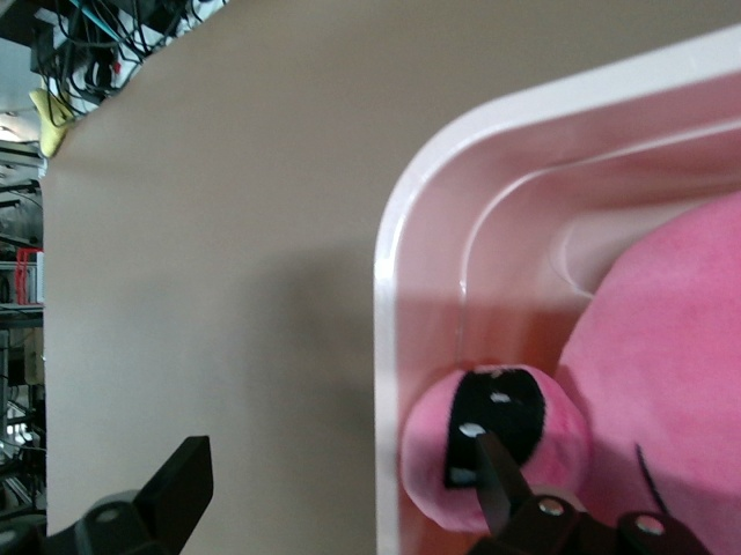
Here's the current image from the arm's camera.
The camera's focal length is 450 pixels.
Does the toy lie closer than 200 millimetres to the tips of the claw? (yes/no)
Yes
